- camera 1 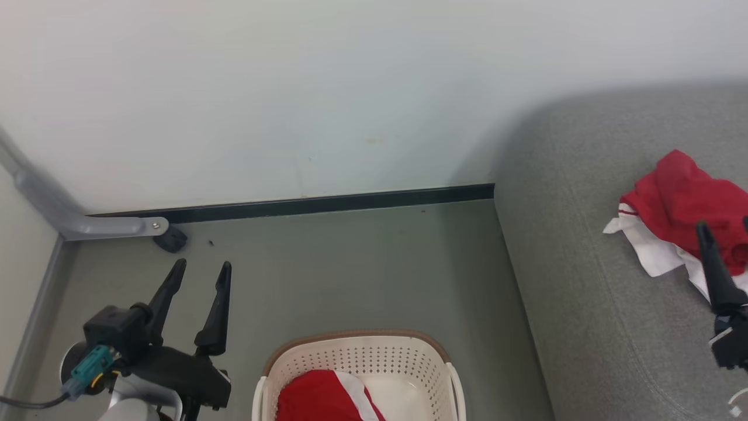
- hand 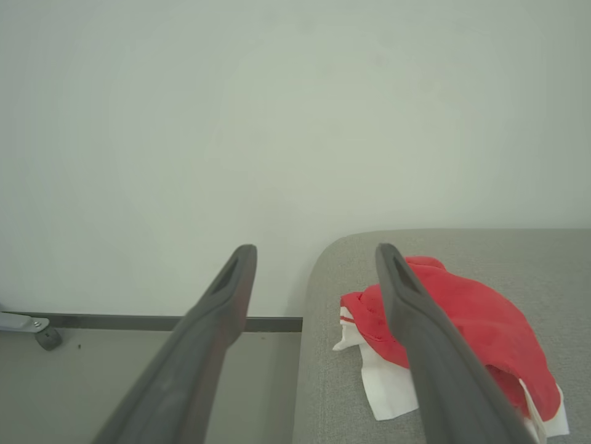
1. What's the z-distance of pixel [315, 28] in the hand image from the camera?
~43.6 centimetres
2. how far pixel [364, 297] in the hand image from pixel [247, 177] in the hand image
~35.4 centimetres
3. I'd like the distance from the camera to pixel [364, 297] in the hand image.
~27.5 centimetres
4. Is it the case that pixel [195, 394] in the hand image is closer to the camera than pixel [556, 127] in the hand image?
yes
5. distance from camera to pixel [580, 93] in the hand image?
~40.6 centimetres
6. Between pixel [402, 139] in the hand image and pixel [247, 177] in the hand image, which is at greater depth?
pixel [247, 177] in the hand image
